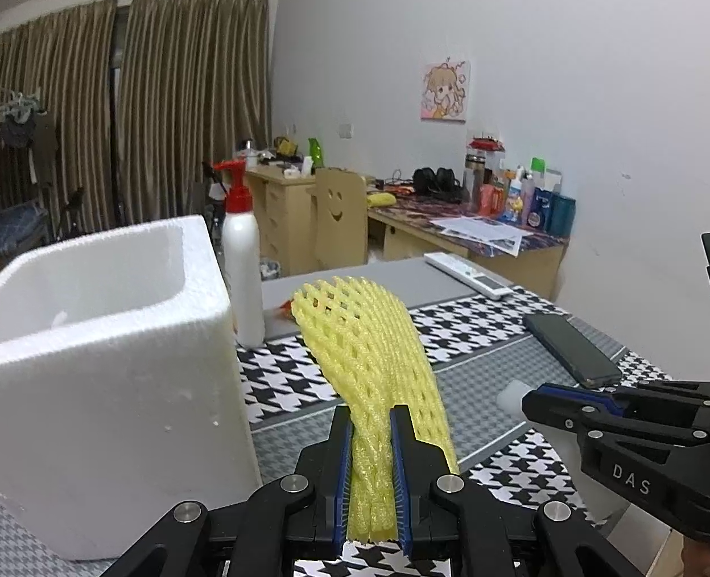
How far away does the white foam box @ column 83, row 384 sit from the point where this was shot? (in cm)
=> Maybe 10.1 cm.
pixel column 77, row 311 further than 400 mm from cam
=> No.
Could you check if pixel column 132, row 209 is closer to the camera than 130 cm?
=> No.
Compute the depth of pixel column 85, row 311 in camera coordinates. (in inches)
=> It's about 8.8 in away.
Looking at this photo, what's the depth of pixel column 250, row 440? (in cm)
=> Estimated at 15.6 cm.
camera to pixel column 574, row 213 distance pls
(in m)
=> About 1.051 m from the camera.
